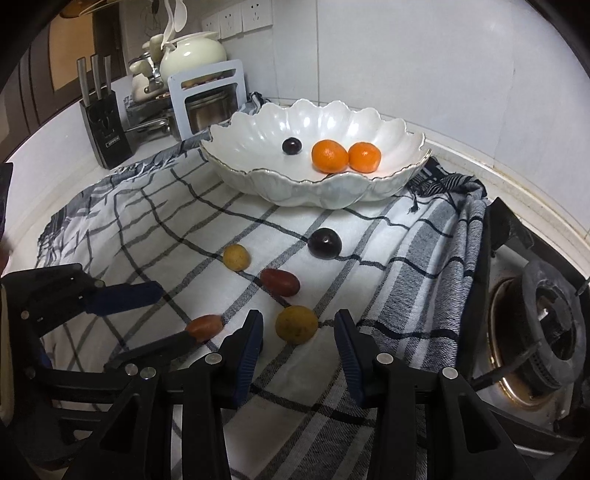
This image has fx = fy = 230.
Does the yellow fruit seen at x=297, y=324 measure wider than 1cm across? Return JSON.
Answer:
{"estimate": true}
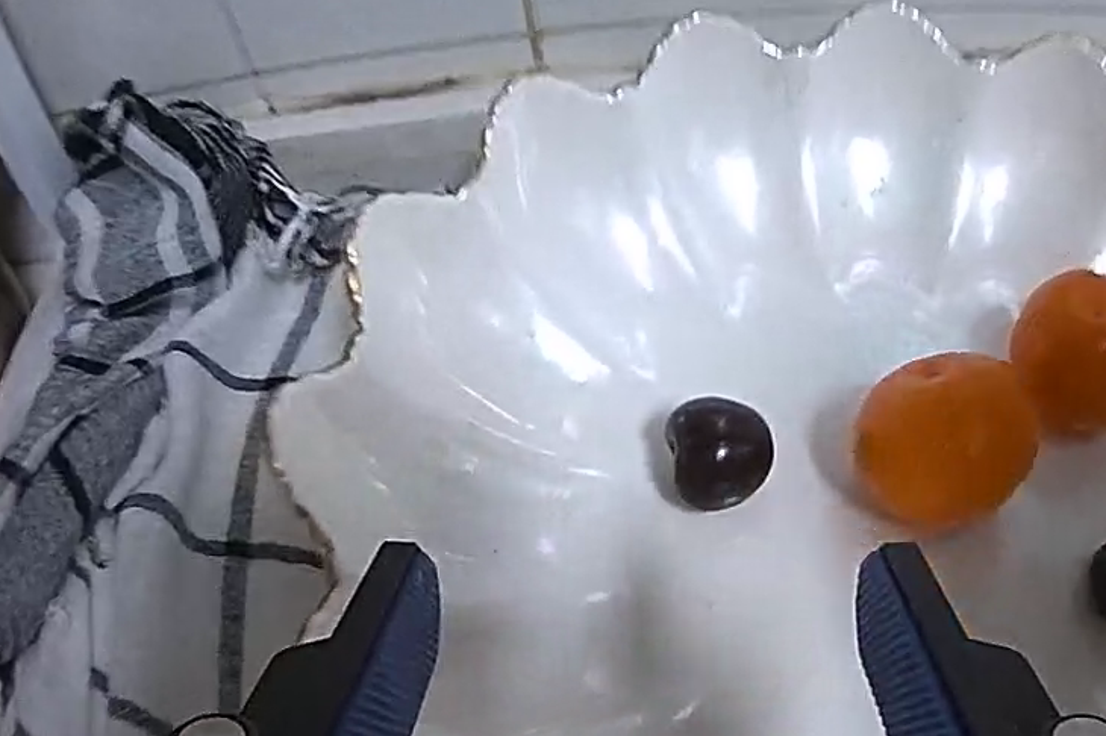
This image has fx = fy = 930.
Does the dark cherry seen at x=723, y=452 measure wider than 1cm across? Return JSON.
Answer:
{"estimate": true}
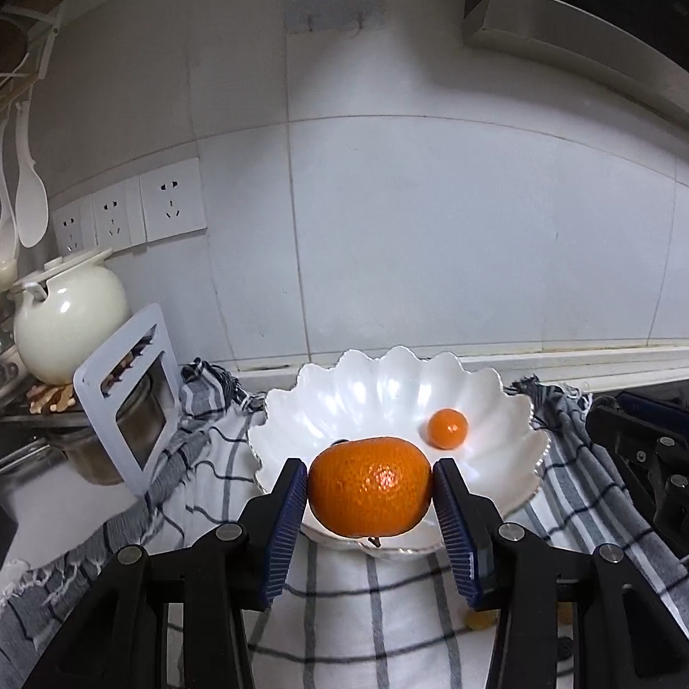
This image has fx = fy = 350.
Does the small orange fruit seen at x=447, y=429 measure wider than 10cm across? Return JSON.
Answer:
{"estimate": false}
